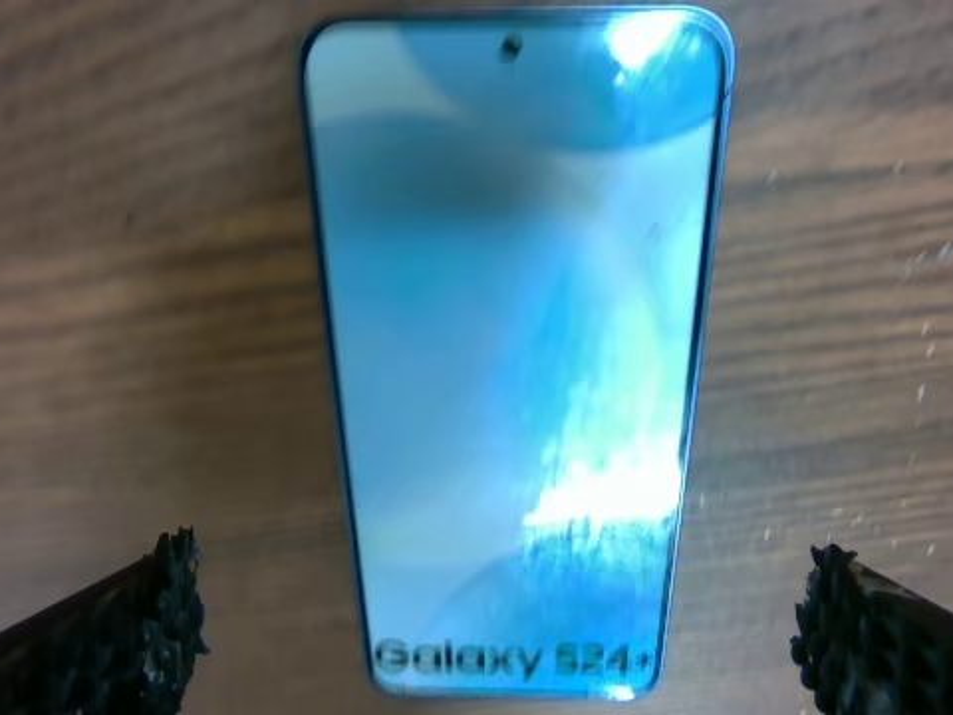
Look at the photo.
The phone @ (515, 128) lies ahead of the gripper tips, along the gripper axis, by 1.9 inches.
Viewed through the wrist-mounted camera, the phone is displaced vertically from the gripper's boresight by 2.3 inches up.
